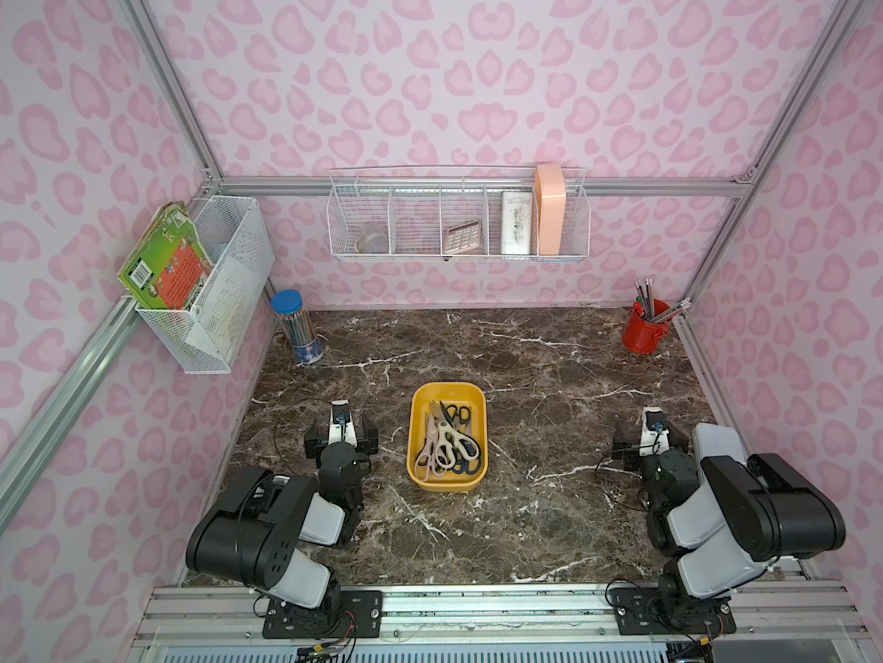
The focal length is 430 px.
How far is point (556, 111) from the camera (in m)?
0.873
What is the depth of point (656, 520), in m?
0.717
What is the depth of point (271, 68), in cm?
81.0
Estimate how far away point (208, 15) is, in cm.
74.9
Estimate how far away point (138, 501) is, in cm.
75.3
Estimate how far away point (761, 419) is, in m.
0.986
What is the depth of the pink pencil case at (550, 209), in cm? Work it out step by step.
Opposite edges: (550, 163), (550, 255)
True span ≈ 18.6 cm
Span in pixels = 255 - 163 = 92 px
Depth = focal length × true span / span in pixels = 430 × 18.6 / 92 = 86.9 cm
